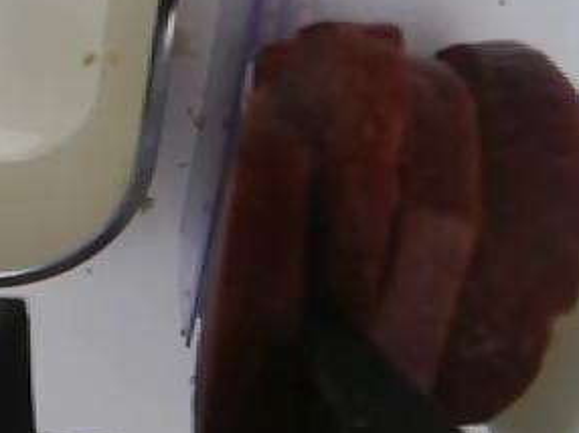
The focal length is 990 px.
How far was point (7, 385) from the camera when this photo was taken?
103 mm

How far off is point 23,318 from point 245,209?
0.029 meters

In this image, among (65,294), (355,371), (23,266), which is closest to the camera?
(355,371)

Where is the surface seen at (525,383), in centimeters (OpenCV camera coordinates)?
(3.1, 2.2, 14.4)

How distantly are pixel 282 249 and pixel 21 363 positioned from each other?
32mm

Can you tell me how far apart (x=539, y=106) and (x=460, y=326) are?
0.104 feet

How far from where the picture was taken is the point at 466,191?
0.420 feet

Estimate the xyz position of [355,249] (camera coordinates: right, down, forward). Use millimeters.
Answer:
(8, 4, 121)

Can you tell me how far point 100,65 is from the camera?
171 mm

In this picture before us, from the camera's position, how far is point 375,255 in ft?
0.402

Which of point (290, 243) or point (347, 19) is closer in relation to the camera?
point (290, 243)

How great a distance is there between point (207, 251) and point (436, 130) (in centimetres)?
7.5

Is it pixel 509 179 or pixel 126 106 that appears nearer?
pixel 509 179

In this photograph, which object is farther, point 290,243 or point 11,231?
point 11,231

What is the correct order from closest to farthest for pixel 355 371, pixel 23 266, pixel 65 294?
pixel 355 371 → pixel 23 266 → pixel 65 294

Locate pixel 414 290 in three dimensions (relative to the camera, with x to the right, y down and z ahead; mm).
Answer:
(15, 9, 128)

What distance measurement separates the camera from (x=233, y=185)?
0.393 feet

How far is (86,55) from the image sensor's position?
0.170 meters

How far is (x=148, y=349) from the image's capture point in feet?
0.692

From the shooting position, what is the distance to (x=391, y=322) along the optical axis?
0.424 ft

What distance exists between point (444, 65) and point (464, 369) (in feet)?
0.137

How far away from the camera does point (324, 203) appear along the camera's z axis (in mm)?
120

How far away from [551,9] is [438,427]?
0.332 feet
